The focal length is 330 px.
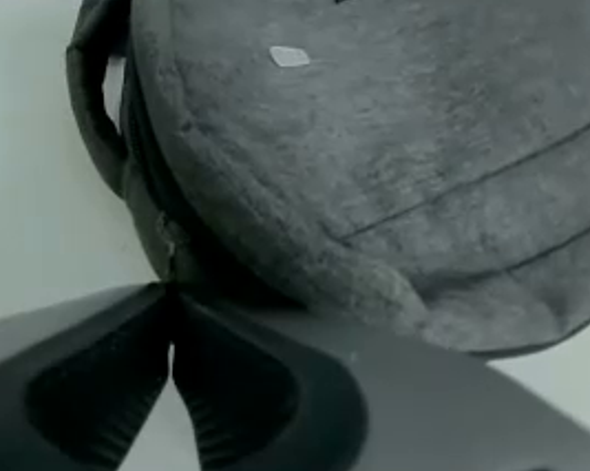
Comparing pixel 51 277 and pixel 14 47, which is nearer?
pixel 51 277

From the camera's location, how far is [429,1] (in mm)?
195

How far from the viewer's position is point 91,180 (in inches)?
5.44

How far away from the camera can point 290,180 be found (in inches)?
5.26

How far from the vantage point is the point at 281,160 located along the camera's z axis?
0.448 feet

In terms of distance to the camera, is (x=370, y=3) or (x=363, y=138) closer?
(x=363, y=138)

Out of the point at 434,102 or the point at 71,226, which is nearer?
the point at 71,226

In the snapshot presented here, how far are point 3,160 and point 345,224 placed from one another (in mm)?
167

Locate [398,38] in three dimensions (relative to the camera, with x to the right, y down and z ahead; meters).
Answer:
(0.070, -0.111, 0.186)

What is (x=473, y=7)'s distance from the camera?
181 millimetres

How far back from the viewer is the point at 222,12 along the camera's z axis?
0.165 metres

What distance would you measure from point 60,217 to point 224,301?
86 millimetres

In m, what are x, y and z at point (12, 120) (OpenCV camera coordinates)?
(-0.158, -0.056, 0.136)

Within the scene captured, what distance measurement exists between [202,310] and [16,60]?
220 mm

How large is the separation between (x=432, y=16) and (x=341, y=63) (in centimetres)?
7.5

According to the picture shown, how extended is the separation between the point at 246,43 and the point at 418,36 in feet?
0.344

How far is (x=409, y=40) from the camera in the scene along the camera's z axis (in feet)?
0.602

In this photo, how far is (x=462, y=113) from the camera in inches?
6.03

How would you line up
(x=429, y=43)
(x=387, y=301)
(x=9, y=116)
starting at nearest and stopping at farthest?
(x=387, y=301)
(x=9, y=116)
(x=429, y=43)

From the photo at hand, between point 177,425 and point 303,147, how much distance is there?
0.116 m

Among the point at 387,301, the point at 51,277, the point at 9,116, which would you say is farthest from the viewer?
the point at 9,116

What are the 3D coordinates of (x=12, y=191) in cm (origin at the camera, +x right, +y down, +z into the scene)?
(-13.2, -1.2, 12.3)

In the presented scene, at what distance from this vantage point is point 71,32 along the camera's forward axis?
182mm
